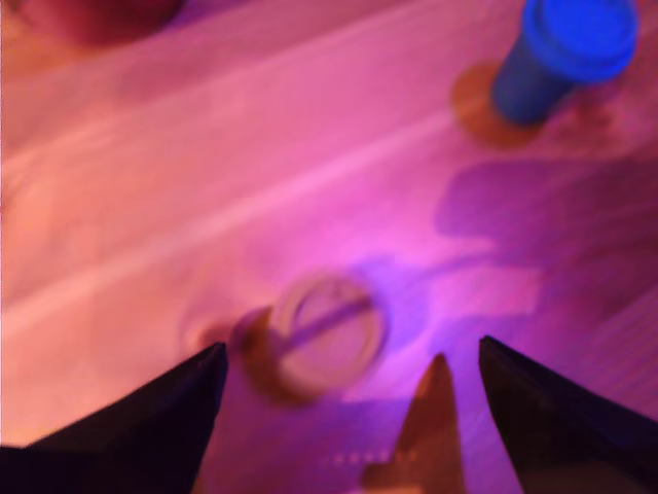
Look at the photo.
### How far away does pixel 631,311 sit from the point where this was shot?
0.160 meters

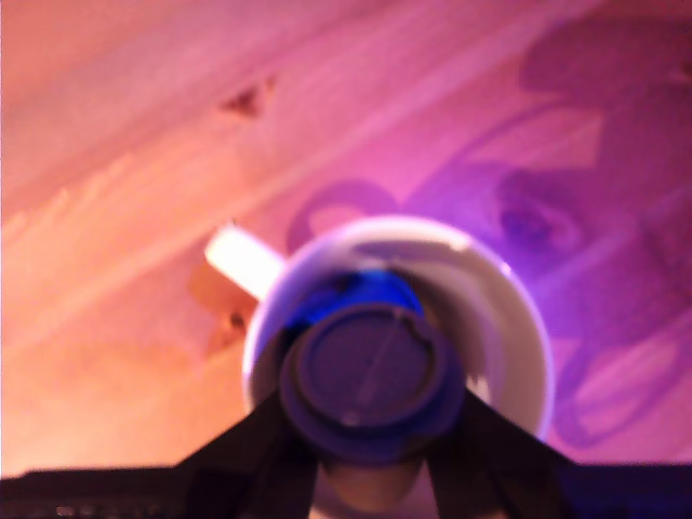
### How far away does the dark capsule at 370,373 sit from the point where this was shot?
0.084 meters

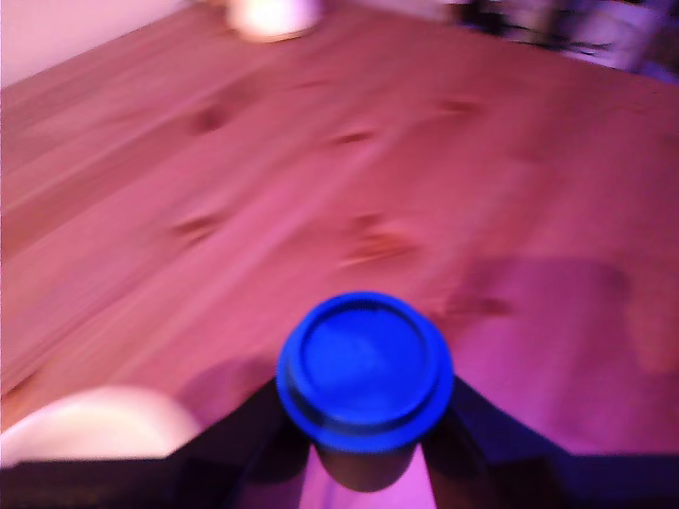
### How far away does pixel 80,32 sit from the point where this was shot?
0.527 meters

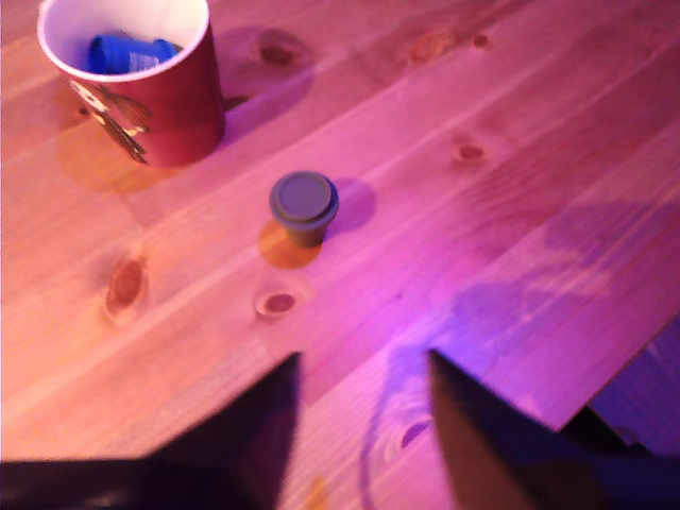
### How far away does the blue capsule at 131,51 sit from the point where this was shot?
0.264 meters

